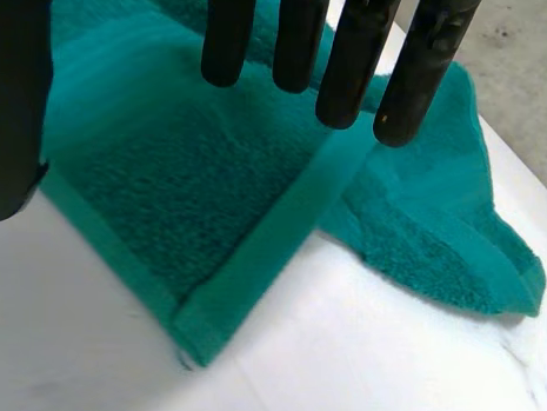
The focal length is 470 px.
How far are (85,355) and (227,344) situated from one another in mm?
42

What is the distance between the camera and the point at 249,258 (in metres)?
0.155

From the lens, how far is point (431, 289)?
218mm

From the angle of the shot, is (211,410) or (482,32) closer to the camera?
(211,410)

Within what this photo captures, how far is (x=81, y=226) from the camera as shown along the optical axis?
0.417 ft

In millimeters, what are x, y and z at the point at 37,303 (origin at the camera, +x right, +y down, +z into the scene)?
(-57, 23, 107)

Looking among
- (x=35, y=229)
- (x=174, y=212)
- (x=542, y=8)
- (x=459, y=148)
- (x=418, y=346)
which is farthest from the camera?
(x=542, y=8)

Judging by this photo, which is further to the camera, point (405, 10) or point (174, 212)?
point (405, 10)

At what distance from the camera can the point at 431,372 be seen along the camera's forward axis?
7.51 inches

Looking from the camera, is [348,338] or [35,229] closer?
[35,229]

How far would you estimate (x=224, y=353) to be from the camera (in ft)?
0.436

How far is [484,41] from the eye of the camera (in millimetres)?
573

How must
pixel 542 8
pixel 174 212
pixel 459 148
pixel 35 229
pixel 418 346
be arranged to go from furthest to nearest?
pixel 542 8
pixel 459 148
pixel 418 346
pixel 174 212
pixel 35 229

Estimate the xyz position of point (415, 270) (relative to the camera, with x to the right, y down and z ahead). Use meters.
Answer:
(0.063, 0.029, 0.214)

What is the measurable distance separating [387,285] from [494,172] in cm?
29.9

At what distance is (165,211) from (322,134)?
9.1cm

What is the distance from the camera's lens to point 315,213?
184 millimetres

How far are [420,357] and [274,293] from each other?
7.2 cm

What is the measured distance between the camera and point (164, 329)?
0.125 meters

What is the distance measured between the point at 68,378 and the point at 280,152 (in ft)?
0.383

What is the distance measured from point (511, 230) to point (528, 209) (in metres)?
0.140

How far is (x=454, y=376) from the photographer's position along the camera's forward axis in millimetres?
200

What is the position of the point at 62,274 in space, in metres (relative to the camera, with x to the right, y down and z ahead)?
(-0.054, 0.018, 0.115)
